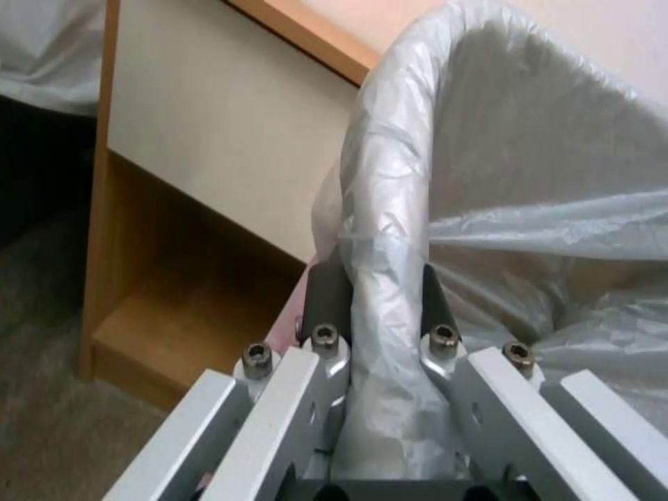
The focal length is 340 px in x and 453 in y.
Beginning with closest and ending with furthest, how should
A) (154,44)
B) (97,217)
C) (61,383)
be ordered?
1. (154,44)
2. (97,217)
3. (61,383)

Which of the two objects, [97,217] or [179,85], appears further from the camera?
[97,217]

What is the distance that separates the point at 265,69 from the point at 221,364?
34.8 centimetres

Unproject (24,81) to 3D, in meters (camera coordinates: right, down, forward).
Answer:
(-0.280, -0.115, 0.305)

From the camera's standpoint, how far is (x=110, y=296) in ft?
1.509

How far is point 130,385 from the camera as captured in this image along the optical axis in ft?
1.558

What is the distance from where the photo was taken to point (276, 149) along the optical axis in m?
0.312

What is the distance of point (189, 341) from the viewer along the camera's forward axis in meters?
0.510

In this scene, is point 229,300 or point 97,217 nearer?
point 97,217

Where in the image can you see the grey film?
(387, 229)

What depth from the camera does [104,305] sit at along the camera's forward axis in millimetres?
453

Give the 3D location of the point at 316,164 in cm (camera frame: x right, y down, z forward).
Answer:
(-1.6, -5.9, 31.2)

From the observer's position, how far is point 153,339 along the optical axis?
0.488 metres

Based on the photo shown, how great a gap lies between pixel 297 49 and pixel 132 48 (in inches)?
5.84

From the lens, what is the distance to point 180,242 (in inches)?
24.36

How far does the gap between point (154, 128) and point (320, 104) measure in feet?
0.531

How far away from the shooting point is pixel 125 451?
0.438m

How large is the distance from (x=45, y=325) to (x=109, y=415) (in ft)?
0.488
